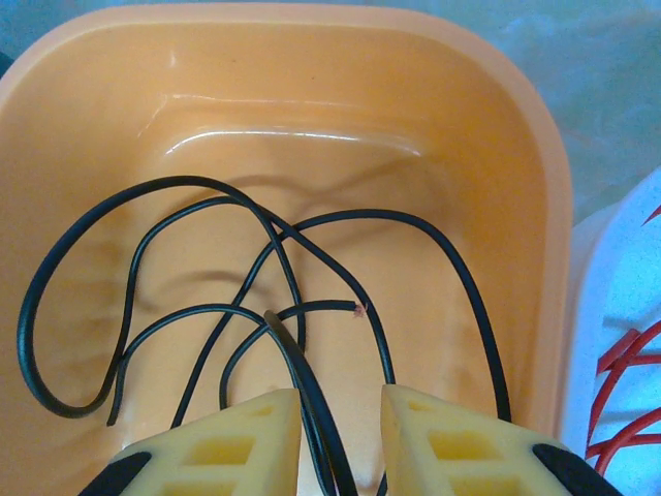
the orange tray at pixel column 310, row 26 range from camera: 3.9 inches
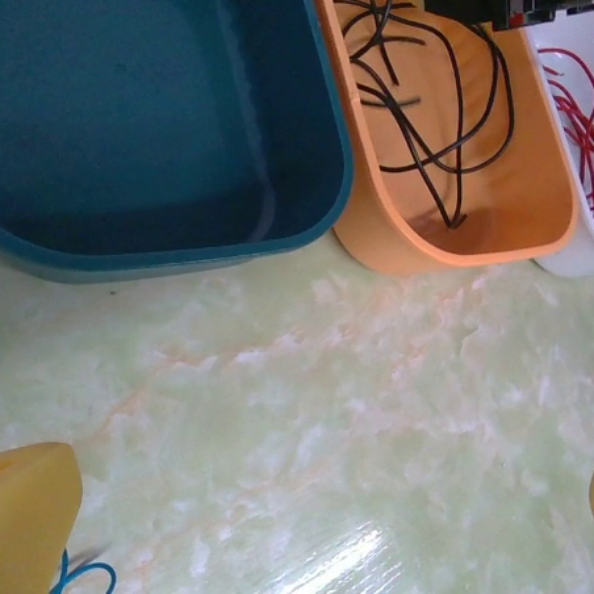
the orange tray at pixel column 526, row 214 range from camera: 13.7 inches
